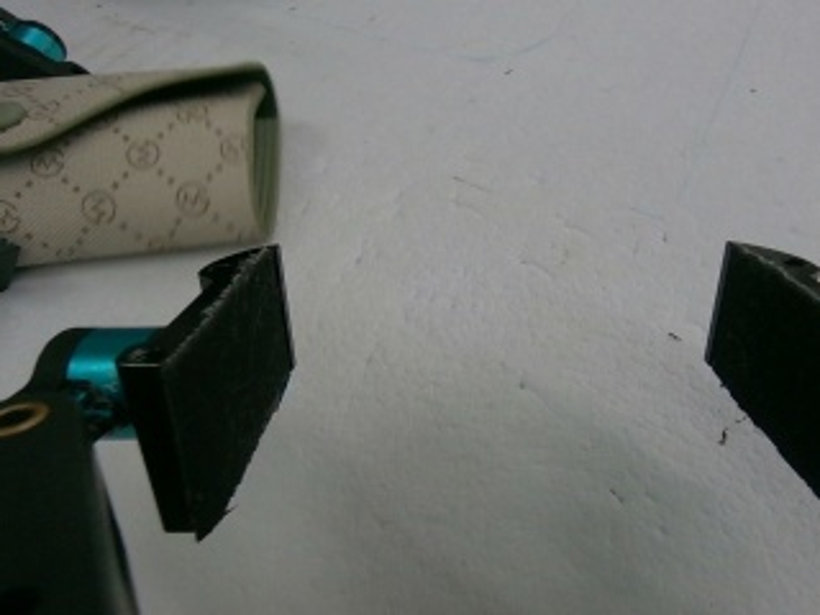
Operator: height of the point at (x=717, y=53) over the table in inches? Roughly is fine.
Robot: 0 inches
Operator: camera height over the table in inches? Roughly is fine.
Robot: 5 inches
